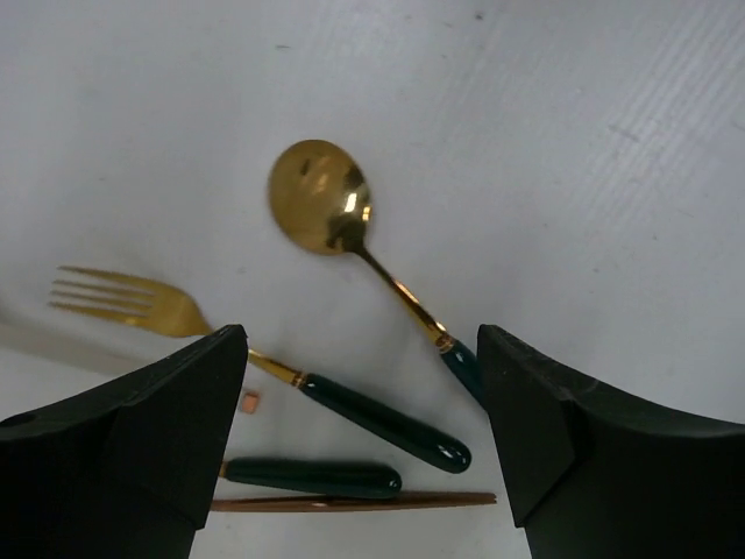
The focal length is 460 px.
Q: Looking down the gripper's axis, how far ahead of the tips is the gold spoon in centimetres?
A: approximately 5.7cm
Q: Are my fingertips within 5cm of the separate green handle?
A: no
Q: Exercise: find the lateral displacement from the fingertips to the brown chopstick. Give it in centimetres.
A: 0.7cm to the left
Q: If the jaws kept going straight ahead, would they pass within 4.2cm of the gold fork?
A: no
